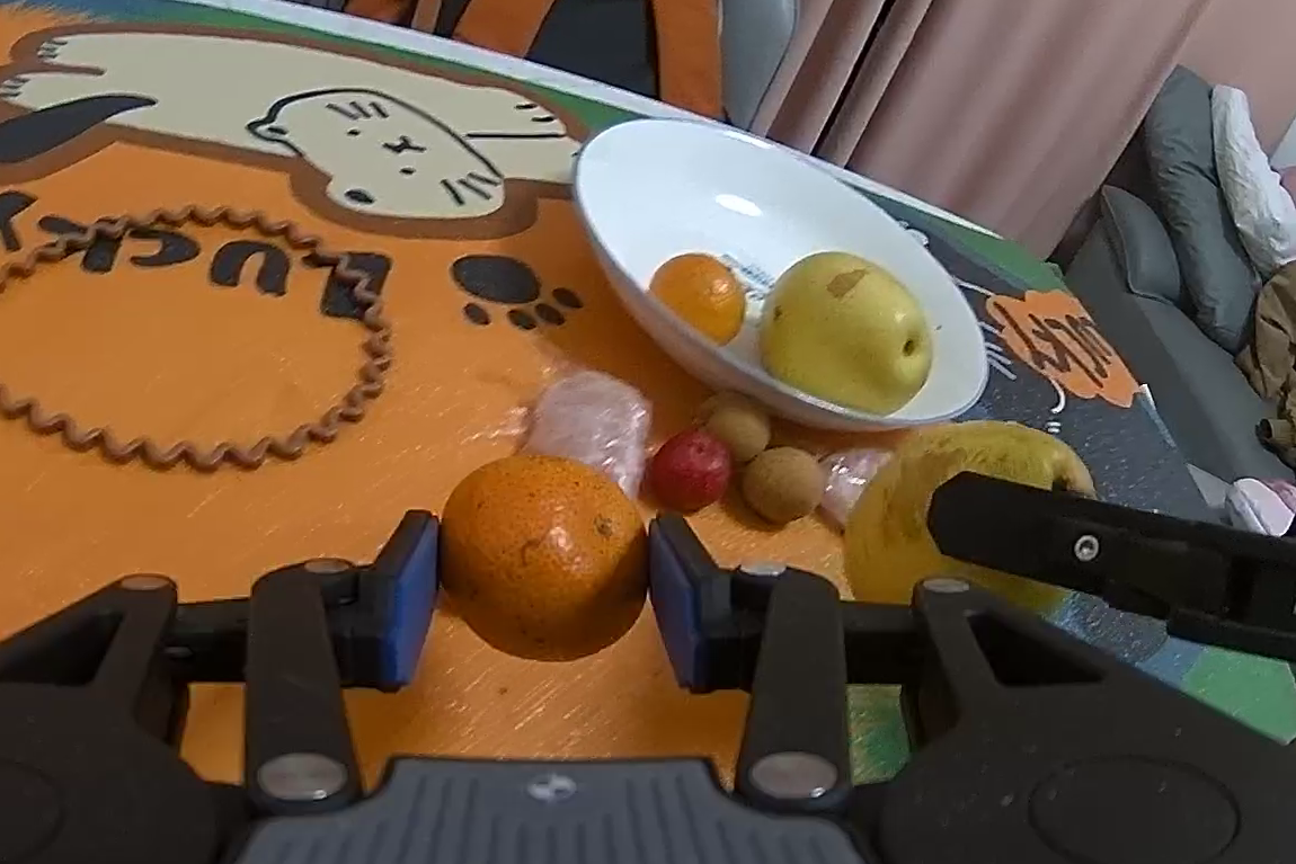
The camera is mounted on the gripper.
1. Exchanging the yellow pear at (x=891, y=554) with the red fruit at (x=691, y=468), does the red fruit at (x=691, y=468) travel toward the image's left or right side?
Right.
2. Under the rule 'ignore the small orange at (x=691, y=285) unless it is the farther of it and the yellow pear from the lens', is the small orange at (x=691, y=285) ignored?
No.
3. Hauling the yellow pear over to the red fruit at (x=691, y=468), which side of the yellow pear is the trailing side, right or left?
Right.
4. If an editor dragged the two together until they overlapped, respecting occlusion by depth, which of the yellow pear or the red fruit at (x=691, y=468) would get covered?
The red fruit.
